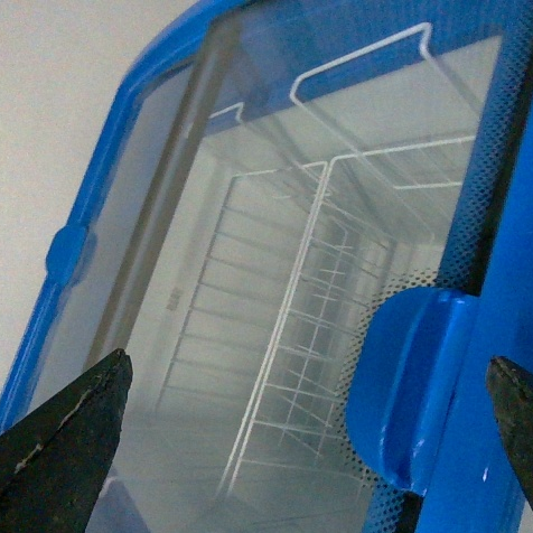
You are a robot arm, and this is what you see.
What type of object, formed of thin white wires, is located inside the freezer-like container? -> Rack
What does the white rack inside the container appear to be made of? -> It appears to be made of coated metal wire.
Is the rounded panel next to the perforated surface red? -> Blue
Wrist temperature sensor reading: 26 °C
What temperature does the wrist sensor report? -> 26 °C
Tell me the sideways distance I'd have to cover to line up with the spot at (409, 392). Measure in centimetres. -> 4.2 to the right
